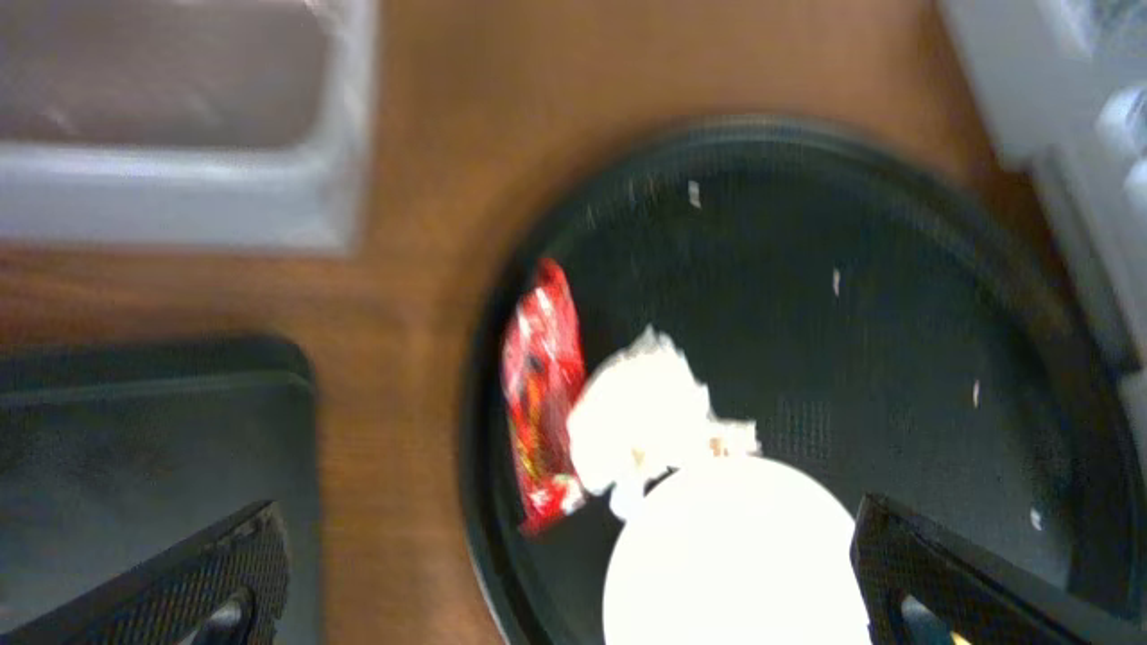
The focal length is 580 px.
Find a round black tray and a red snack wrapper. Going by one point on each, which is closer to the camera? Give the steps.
Round black tray: pixel (922, 386), depth ≈ 32.9 cm
Red snack wrapper: pixel (543, 364), depth ≈ 26.5 cm
Compare the depths: 26.5 < 32.9
Closer to the camera: red snack wrapper
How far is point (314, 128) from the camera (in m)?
0.322
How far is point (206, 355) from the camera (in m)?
0.275
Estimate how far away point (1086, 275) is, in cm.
35.0
